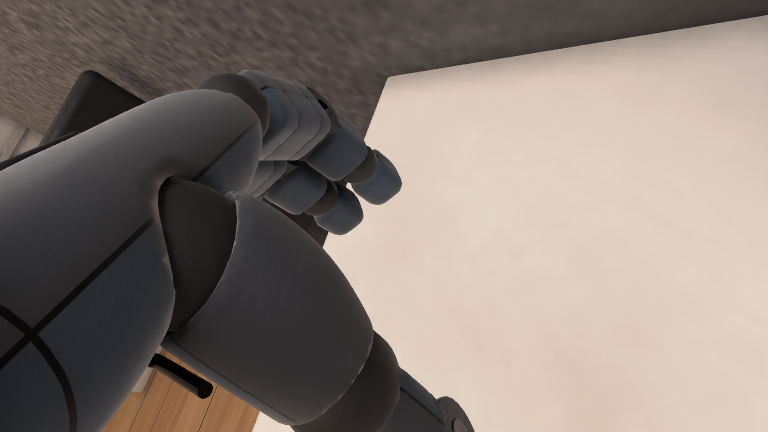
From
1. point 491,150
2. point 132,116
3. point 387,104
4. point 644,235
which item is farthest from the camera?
point 387,104

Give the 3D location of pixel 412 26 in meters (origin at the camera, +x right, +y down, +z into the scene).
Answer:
(0.029, -0.194, 0.506)

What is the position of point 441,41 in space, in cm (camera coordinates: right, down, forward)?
(6.0, -18.1, 51.3)

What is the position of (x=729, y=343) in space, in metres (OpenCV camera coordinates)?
(0.205, 0.076, 0.294)

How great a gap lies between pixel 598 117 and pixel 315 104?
1.101 feet

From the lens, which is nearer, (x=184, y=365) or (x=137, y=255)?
(x=137, y=255)

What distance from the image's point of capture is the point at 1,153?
62.54 inches

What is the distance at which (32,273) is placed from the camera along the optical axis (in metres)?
0.049

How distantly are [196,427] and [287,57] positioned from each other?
1496 millimetres

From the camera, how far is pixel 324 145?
6.12 inches

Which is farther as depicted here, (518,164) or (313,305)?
(518,164)

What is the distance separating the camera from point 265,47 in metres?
0.642

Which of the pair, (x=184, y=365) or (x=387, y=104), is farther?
(x=184, y=365)

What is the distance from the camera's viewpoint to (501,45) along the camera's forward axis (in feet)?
1.602

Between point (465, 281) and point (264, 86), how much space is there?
1.077 ft

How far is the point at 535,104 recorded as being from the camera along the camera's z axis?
0.456 meters

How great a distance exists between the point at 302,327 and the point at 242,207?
2.0cm

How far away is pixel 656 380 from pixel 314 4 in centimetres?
46.2

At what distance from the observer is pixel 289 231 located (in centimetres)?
7.8

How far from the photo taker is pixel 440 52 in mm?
531

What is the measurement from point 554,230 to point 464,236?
0.081 m

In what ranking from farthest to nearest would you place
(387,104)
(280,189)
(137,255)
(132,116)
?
(387,104), (280,189), (132,116), (137,255)

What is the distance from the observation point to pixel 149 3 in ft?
2.085
